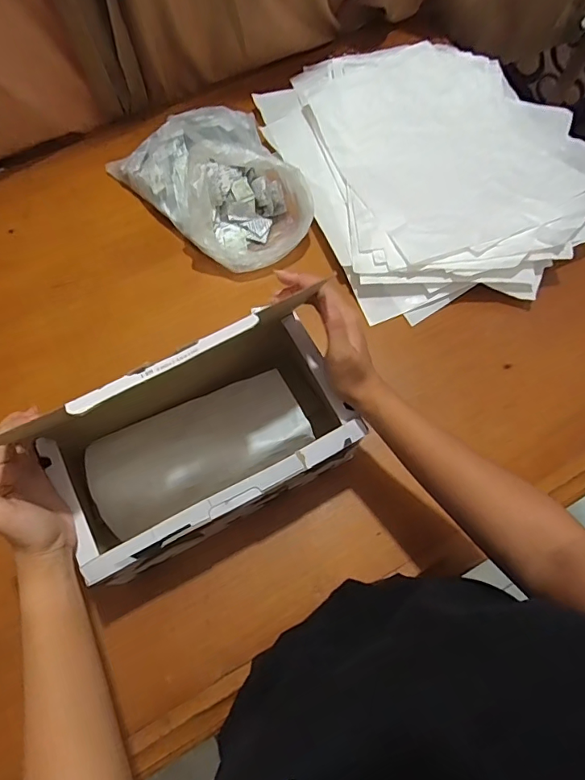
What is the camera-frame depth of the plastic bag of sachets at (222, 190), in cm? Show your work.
Edge pixels: (160, 126), (300, 243)
Physical size parallel to the image plane ≈ 24.4 cm
Size in pixels = √((300 − 160)² + (243 − 126)²) = 182 px
Focal length ≈ 470 px
Distance from the camera = focal length × physical size / size in pixels = 470 × 24.4 / 182 = 63.0 cm
